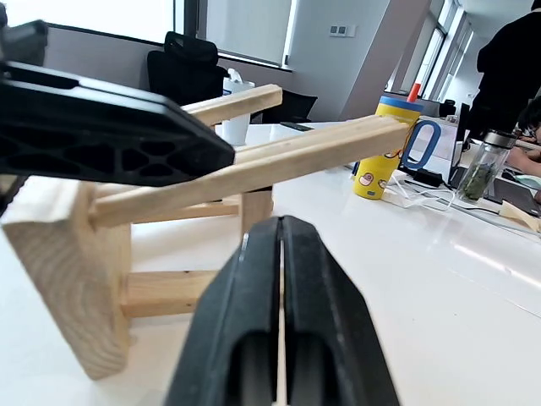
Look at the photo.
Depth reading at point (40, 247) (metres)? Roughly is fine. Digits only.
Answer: 0.11
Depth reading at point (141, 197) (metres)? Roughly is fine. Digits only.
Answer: 0.12
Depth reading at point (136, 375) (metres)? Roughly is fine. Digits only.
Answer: 0.18
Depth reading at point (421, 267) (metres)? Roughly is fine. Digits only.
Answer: 0.37
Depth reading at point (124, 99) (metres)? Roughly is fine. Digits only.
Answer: 0.08
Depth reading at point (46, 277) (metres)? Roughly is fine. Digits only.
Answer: 0.12
